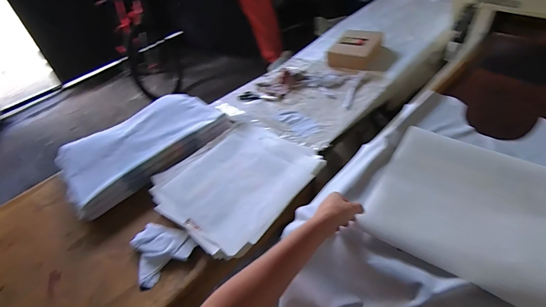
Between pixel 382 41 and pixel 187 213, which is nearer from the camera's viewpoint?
pixel 187 213

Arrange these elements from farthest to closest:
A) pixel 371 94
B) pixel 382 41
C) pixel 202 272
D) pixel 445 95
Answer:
pixel 382 41 > pixel 371 94 > pixel 445 95 > pixel 202 272

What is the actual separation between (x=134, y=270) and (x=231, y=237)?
10.73 inches

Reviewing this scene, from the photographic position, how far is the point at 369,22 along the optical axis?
1.810 metres

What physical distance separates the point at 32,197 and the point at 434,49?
177.4 centimetres

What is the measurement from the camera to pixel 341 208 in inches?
18.91

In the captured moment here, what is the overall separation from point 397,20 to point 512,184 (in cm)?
153.1

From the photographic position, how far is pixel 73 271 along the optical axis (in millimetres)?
808

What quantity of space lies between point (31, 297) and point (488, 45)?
4.968ft

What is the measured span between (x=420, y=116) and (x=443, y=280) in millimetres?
433

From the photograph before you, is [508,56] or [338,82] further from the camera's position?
[338,82]

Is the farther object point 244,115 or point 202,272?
point 244,115

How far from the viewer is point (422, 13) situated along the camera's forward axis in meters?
1.871

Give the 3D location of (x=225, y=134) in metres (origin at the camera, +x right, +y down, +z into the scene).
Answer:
(-0.164, -0.064, 1.030)

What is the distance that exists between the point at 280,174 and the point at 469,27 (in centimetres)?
95.7

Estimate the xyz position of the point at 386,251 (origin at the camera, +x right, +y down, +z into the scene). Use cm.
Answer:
(20.3, 17.6, 53.3)

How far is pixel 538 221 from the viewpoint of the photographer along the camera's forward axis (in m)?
0.549

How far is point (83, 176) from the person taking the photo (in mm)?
1006

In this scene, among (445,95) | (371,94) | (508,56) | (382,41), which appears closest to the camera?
(445,95)

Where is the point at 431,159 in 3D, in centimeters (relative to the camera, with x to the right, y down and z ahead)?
(36.4, 1.3, 68.6)

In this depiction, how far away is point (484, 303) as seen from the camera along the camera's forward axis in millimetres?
454

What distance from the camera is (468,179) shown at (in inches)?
25.20

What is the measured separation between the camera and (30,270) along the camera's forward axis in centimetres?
83.3
